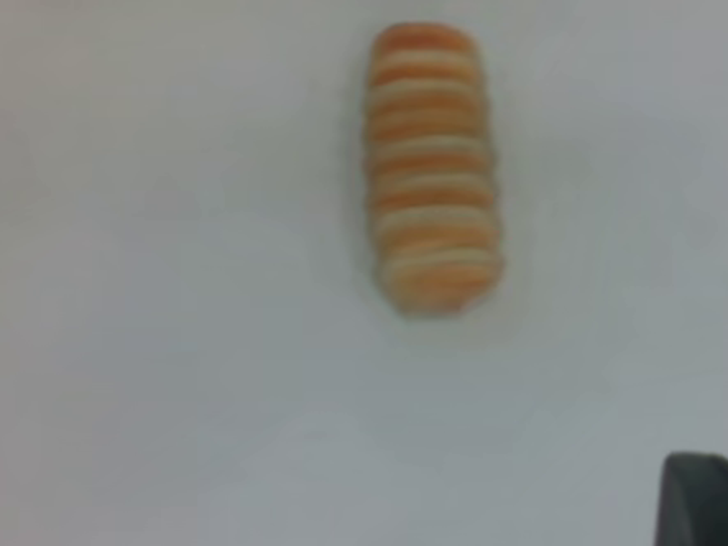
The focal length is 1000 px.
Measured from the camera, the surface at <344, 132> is 504 mm away.
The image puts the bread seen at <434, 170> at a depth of 453 mm.
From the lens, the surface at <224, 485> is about 446 mm away.
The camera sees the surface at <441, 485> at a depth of 446 mm.
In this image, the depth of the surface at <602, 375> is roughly 464 mm.
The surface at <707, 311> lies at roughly 474 mm from the camera.
